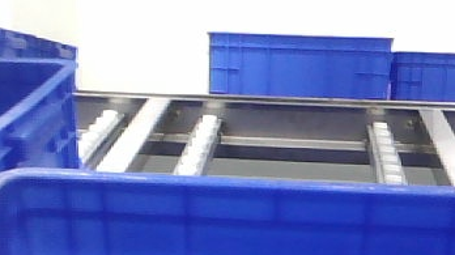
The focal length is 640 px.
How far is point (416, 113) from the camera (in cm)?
114.0
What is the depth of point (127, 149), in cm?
94.2
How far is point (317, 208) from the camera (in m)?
0.49
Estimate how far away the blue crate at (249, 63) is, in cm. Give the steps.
Actual span ≈ 41.4 cm
Opposite edges: (211, 63), (389, 69)
Apparent span = √((389 − 211)² + (69 − 63)²) = 178 px
Distance from the camera = focal length × actual span / apparent span = 640 × 41.4 / 178 = 148.9 cm
